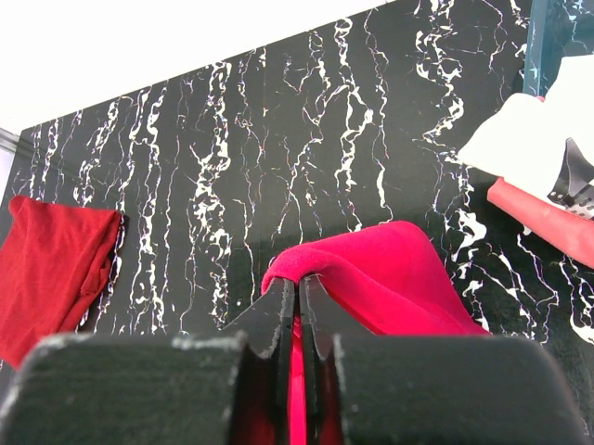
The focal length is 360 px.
Q: Nearer to camera: pixel 223,269, or pixel 430,213?
A: Pixel 430,213.
Q: What's the depth to pixel 187,311?
A: Approximately 19.0 in.
Q: Pixel 529,123 vs pixel 33,158: is the first one nearer the camera? Answer yes or no.
A: Yes.
Q: Pixel 188,110 or pixel 545,19, farther from camera?
A: Pixel 188,110.
